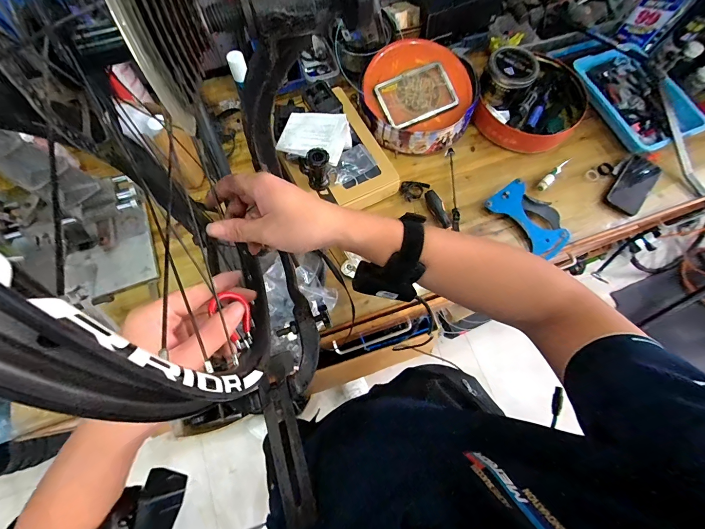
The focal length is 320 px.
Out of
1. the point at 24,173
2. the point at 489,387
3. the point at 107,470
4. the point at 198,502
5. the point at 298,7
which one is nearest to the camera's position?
the point at 107,470

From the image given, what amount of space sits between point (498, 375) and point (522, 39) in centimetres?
124.7

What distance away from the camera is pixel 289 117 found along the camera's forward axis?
0.76m

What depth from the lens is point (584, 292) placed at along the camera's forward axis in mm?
309

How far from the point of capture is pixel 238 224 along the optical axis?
1.000ft

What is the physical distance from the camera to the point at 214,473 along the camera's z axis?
4.317 feet

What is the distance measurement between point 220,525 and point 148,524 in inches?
53.69

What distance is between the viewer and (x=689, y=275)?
163.1 cm

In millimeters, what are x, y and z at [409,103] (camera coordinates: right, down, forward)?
(142, -404, 810)

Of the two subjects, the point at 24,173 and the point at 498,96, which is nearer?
the point at 24,173

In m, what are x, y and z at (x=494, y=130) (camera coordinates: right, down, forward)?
(0.375, -0.353, 0.855)

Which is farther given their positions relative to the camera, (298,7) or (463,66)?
(463,66)

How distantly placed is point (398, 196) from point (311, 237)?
0.54 m

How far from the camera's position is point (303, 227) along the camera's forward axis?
0.960ft

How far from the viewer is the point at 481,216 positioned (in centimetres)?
79.6

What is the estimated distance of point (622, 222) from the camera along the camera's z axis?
0.84 meters

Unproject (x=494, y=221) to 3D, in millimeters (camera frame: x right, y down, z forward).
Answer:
(344, -103, 782)

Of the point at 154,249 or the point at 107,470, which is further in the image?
the point at 154,249

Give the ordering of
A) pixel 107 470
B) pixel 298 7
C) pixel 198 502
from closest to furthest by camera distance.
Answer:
1. pixel 107 470
2. pixel 298 7
3. pixel 198 502

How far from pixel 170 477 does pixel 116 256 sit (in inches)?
24.27

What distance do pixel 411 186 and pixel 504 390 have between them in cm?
110.9

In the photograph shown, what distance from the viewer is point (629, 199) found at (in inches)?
36.01

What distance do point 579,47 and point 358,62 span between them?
589 millimetres
